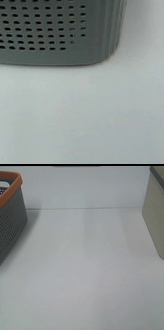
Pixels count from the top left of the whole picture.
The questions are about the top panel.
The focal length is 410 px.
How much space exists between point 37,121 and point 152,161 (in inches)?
4.32

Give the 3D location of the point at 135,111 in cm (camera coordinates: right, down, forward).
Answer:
(5.1, 2.7, 41.2)

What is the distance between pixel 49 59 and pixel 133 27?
0.110m

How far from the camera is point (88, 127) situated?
0.402 m

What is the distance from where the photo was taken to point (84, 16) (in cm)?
36.6

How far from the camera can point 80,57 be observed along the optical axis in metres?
0.421

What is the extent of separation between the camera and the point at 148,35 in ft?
1.526

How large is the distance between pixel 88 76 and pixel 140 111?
6.3cm

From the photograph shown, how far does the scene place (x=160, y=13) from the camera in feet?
1.586

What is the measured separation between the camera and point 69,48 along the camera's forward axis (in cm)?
40.7

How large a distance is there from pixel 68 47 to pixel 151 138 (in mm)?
112

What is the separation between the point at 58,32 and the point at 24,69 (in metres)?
0.075

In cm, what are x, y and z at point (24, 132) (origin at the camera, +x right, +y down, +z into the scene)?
(-5.5, 4.8, 39.9)

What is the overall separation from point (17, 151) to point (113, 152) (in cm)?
8.6

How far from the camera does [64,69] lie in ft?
1.442

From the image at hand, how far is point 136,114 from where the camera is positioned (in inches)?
16.16

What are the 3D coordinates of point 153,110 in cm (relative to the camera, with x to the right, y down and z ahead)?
(6.7, 2.6, 41.3)

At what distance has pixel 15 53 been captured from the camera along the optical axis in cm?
41.9
